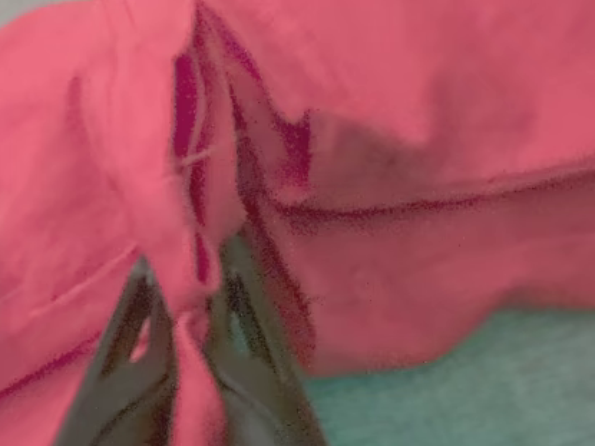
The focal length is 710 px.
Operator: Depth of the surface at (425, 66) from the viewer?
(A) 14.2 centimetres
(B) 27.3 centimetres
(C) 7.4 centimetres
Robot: A
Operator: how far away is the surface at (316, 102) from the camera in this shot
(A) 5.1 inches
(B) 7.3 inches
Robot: A
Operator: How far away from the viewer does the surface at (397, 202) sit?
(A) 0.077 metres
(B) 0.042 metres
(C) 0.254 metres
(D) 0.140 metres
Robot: D
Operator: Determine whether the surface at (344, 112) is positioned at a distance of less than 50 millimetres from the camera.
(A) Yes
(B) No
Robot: B
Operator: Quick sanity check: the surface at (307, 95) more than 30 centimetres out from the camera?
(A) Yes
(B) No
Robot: B
